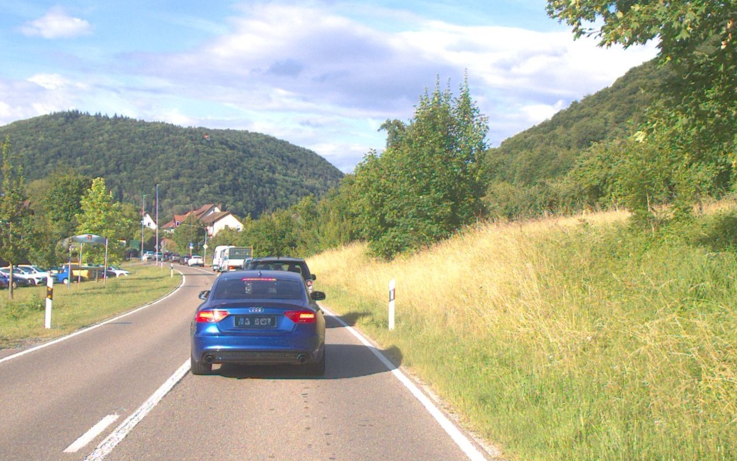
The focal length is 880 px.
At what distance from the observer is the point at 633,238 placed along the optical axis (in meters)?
19.9

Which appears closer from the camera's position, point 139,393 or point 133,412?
point 133,412

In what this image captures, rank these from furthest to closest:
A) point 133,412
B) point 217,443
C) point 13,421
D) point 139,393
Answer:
point 139,393
point 133,412
point 13,421
point 217,443

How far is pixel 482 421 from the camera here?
8474 mm

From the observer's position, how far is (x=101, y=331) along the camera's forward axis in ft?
61.5

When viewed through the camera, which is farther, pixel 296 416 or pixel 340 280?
pixel 340 280

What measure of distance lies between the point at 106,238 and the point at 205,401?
6259cm

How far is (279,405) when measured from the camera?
371 inches

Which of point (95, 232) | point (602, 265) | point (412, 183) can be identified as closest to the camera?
point (602, 265)

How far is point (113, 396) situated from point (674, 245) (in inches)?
470

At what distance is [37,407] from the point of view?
29.1 feet

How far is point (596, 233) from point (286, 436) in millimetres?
15223

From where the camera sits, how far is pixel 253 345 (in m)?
10.9

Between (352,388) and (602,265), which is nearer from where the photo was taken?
(352,388)

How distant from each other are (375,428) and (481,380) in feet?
8.94

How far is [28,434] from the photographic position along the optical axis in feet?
24.6

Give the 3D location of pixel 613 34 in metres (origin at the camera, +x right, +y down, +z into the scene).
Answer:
(2.61, -1.99, 9.57)

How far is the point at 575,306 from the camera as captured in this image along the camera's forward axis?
50.4 ft

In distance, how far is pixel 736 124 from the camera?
11535mm

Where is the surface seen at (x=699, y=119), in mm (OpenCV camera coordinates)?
(4413, -1414, 12006)

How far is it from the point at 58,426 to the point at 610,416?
503 centimetres

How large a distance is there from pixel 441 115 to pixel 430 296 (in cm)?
1886

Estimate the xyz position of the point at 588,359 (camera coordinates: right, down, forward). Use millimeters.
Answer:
(2772, 1546, 11182)
